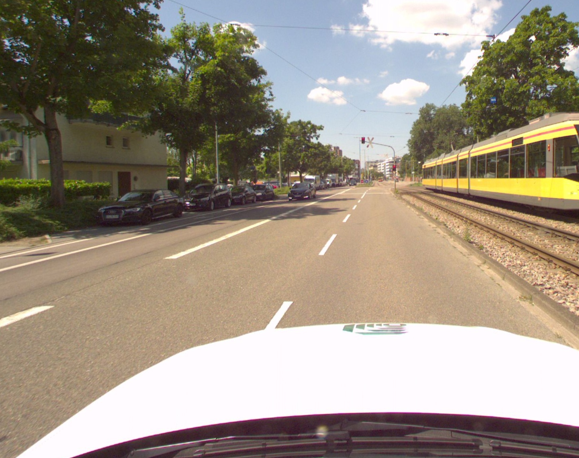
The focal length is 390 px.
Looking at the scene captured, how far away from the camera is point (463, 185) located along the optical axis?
77.3ft

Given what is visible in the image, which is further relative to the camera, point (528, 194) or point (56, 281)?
point (528, 194)

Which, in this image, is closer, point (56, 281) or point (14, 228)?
point (56, 281)

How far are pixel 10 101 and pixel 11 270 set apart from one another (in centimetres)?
1019

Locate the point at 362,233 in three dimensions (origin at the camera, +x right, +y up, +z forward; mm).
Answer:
(2079, -136, 10725)

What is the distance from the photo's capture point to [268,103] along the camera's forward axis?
1503 inches

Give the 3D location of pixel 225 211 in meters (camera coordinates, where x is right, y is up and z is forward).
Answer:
(-3.39, 1.05, 23.40)

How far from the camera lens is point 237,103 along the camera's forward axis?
28237 millimetres

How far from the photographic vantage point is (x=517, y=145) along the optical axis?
13.9m

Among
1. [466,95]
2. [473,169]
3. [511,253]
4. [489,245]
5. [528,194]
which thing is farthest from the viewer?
[466,95]

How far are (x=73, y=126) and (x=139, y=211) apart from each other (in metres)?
15.6

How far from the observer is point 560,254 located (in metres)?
6.82

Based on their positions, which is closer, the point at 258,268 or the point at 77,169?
the point at 258,268

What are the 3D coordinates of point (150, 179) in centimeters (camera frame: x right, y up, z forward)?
(-1152, 441, 3673)

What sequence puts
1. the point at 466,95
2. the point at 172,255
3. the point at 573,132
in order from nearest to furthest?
the point at 172,255 → the point at 573,132 → the point at 466,95

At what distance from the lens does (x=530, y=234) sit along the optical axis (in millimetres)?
9330

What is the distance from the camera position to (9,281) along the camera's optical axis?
7.77 metres

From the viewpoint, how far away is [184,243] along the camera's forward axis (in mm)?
10721

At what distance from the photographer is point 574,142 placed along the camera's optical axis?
13.3 metres

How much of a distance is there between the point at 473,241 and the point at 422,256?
198 cm

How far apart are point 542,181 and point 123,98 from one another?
17325 mm

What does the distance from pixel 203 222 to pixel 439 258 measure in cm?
1188

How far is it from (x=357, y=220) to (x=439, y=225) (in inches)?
150
